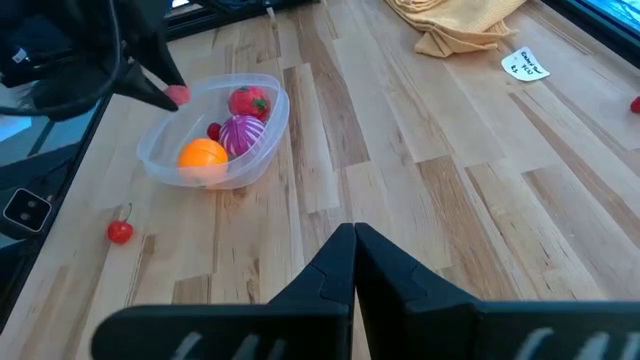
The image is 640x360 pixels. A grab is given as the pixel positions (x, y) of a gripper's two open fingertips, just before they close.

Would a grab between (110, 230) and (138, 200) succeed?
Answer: No

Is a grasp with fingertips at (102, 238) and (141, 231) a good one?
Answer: Yes

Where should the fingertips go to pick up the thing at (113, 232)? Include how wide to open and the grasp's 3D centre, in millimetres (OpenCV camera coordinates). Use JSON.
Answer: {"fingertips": [[106, 249], [138, 218]], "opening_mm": 45, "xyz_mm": [-228, 59, 363]}

